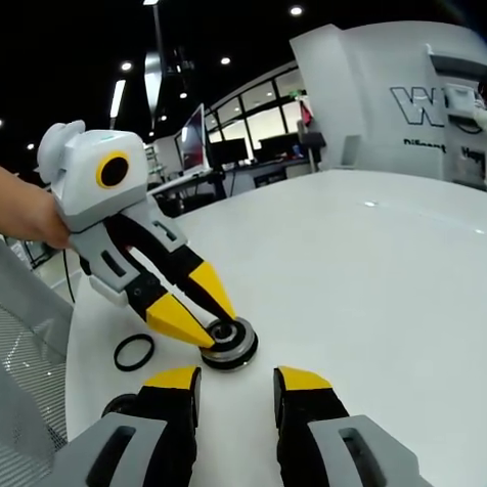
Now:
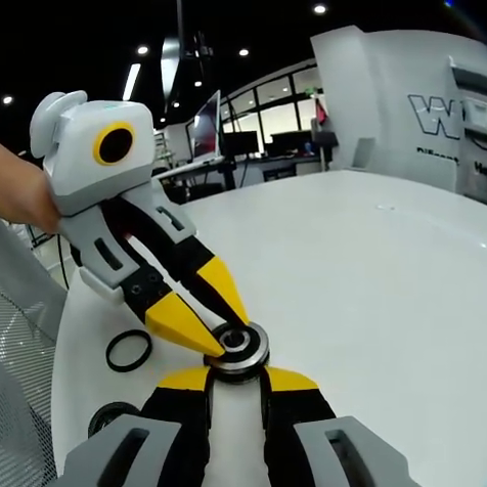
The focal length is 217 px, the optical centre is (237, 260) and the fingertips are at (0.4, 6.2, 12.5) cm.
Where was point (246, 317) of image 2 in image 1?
[233, 313]
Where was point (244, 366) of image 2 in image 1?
[233, 354]
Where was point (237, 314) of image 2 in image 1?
[225, 310]
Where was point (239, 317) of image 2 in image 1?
[227, 313]
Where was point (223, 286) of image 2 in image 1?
[212, 287]
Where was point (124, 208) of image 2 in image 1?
[124, 223]
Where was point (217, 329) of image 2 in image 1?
[209, 325]
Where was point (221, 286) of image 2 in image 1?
[210, 287]
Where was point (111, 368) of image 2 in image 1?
[118, 369]
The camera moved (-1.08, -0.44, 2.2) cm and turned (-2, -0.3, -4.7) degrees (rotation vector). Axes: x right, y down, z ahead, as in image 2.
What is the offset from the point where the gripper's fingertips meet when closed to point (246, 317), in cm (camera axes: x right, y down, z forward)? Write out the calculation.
Same point in image 1: (233, 313)
Lens distortion: small
With the camera's turn undone = (233, 313) rotated by (2, 0.3, 4.7) degrees = (230, 305)
Parallax in x = 230 - 246 = -16 px
Pixels from centre = 230 - 237 = -7 px
Depth = (focal length * move right - pixels from centre * move ahead) / parallax = (217 * (-1.08) - (-7) * 2.2) / (-16) = (-234.36 - (-15.4)) / (-16) = -218.96 / (-16) = 13.7 cm
Right of the camera = (x - centre x) * depth / focal length = (246 - 237) * 13.7 / 217 = 0.6 cm
Down from the camera = (y - centre y) * depth / focal length = (317 - 260) * 13.7 / 217 = 3.6 cm
From the fingertips = (right, down, depth) - fingertips = (0.6, 3.6, 13.7) - (0.4, 6.2, 12.5) = (0.2, -2.6, 1.2) cm
Would closing now pinch that exact spot? no
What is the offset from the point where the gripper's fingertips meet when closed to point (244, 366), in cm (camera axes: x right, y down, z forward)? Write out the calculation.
Same point in image 1: (233, 354)
Lens distortion: too large to triangulate
Estimated depth ≈ 11.2 cm
Right of the camera ≈ 0.4 cm
Down from the camera ≈ 6.0 cm
From the fingertips = (right, down, depth) - fingertips = (0.4, 6.0, 11.2) - (0.4, 6.2, 12.5) = (0.0, -0.2, -1.3) cm
Would closing now pinch that exact spot? yes
